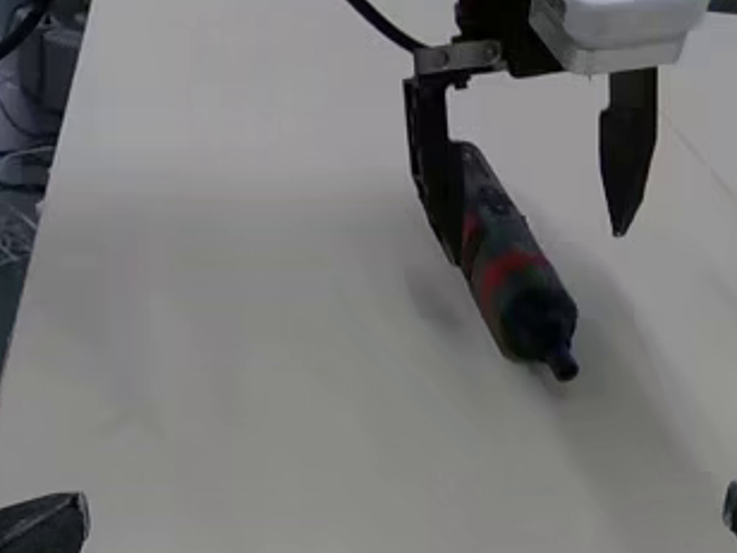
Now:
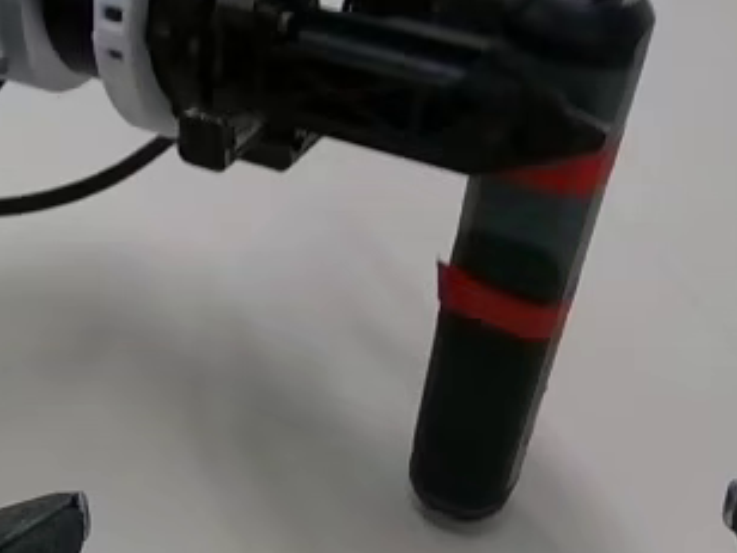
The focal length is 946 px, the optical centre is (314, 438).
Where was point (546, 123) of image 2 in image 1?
moved
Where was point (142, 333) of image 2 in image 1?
[371, 383]
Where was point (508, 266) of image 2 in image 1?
moved
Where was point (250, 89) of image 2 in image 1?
moved
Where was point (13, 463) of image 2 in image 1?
[250, 482]
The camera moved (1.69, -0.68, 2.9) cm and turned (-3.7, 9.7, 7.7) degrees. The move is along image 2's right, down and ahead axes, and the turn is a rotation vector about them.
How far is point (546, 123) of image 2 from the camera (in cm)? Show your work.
Match in image 1: it moved, so can't triangulate
Depth ≈ 19.7 cm
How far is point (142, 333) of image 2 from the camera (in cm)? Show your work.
Match in image 1: (371, 383)
Lens distortion: small
With the camera's turn undone = (371, 383) rotated by (3.7, -9.7, -7.7) degrees = (199, 325)
Shift in x = 199 - 142 = 57 px
Pixels from centre = 199 - 314 = -115 px
Depth = (focal length × move right - pixels from centre × move ahead) / shift = (946 × 1.69 - (-115) × 2.9) / 57 = (1598.74 - (-333.5)) / 57 = 1932.24 / 57 = 33.9 cm
